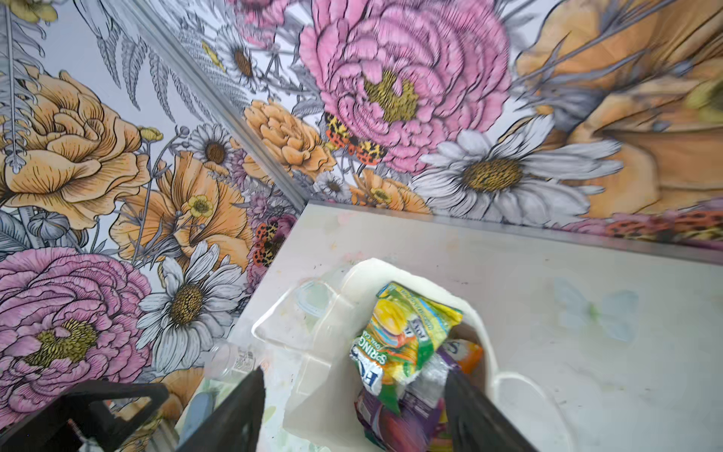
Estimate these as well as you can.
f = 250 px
The camera is separated from the orange packet at (467, 354) by 34.2 centimetres.
The camera is separated from pixel (411, 351) by 29.1 centimetres.
Looking at pixel (76, 392) and pixel (400, 425), the camera sits closer to pixel (76, 392).
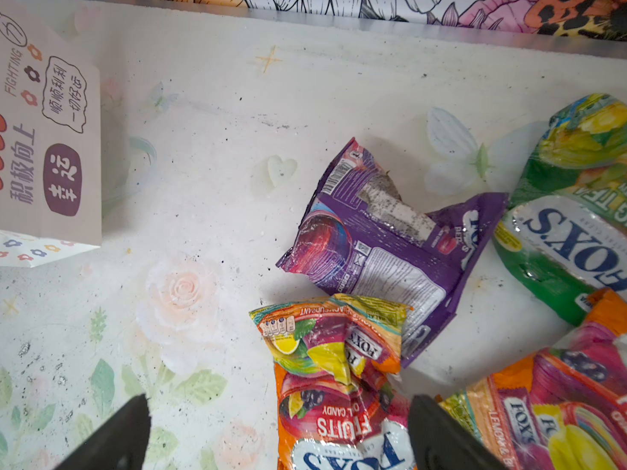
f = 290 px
The camera is separated from pixel (302, 8) by 37.6 centimetres.
The camera is separated from the purple packet at (378, 242) by 22.8 centimetres.
Looking at pixel (256, 389) and pixel (126, 78), the camera sits closer to pixel (256, 389).
